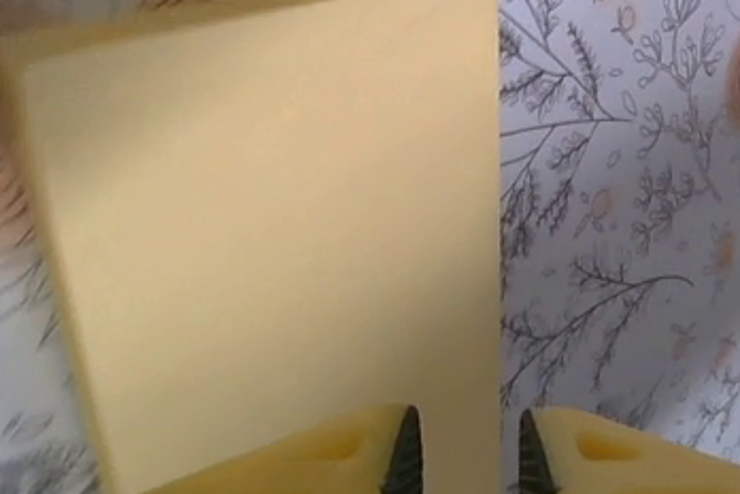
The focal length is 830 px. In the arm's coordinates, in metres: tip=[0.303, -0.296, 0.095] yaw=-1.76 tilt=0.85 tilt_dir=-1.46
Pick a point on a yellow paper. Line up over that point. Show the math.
Yellow paper: at (266, 182)
Going straight down, the gripper lands at: (199, 300)
Error right in the image ≈ 0.014 m
Error up in the image ≈ 0.018 m
Image right, in the arm's axes = (cos(yaw), sin(yaw)) = (cos(-1.76), sin(-1.76)) = (-0.188, -0.982)
Image up, in the arm's axes = (-sin(yaw), cos(yaw)) = (0.982, -0.188)
Move = error right × image right + error up × image up = 0.014 × (-0.188, -0.982) + 0.018 × (0.982, -0.188) = (0.015, -0.017) m
Goal = tip + move = (0.303, -0.296) + (0.015, -0.017) = (0.318, -0.313) m
Distance to move = √(0.015² + (-0.017)²) = 0.023 m
Lined up before the move (within 0.02 m)? 0.023 ≥ 0.02, so no
